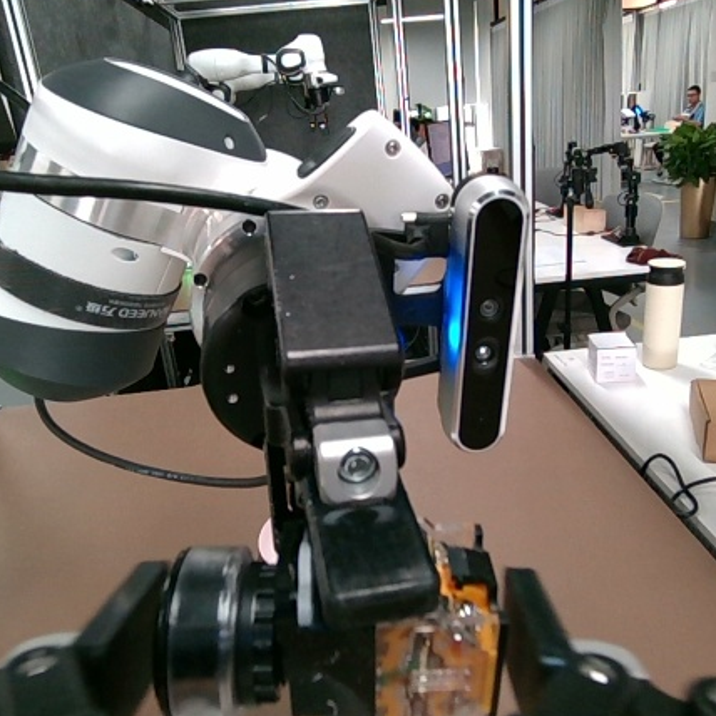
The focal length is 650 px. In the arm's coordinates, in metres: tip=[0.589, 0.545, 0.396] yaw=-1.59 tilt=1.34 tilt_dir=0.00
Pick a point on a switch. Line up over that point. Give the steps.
Switch: pixel (439, 661)
Spot straight below the gripper: (342, 588)
Offset right in the picture ≈ 0.023 m
Offset up in the picture ≈ -0.013 m
Picture right, in the arm's axes = (cos(yaw), sin(yaw)) = (cos(-1.59), sin(-1.59)) = (-0.019, -1.000)
Picture up, in the arm's axes = (-sin(yaw), cos(yaw)) = (1.000, -0.019)
Move = offset right × picture right + offset up × picture up = 0.023 × (-0.019, -1.000) + (-0.013) × (1.000, -0.019) = (-0.013, -0.023) m
New position = tip + move = (0.589, 0.545) + (-0.013, -0.023) = (0.576, 0.522) m
Distance to move = √((-0.013)² + (-0.023)²) = 0.026 m
Lined up to begin with (within 0.02 m)? 0.026 ≥ 0.02, so no
